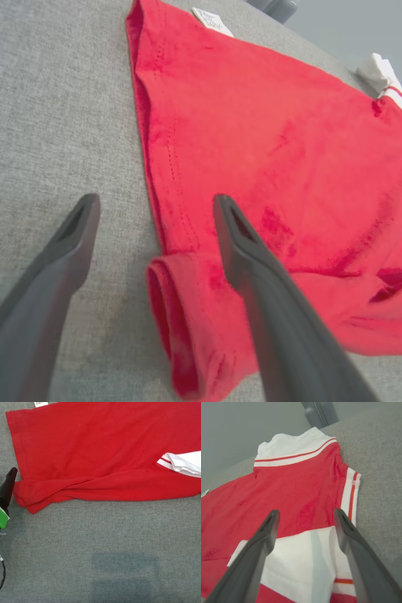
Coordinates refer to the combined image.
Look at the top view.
dist pixel (211,41) to the red fabric garment at (289,138)? Reply in plain English.
The distance of pixel (211,41) from the red fabric garment at (289,138) is about 0.080 meters.
Camera-to-pixel (388,148) range? Reply in plain English.
The distance from the camera to pixel (388,148) comes out to 0.279 meters.
I wonder if pixel (255,244) is further away from the camera than the red fabric garment at (289,138). True or false?
false
Camera distance of pixel (30,51)? Reply in plain English.
Relative to the camera, pixel (30,51) sits at a depth of 0.115 meters.
closer one? pixel (162,367) / pixel (211,41)
Reply in plain English.
Comparing pixel (162,367) and pixel (211,41), the smaller distance from the camera belongs to pixel (162,367).
Is pixel (273,33) less than 0.1 meters away from where the picture was taken? True or false?
false
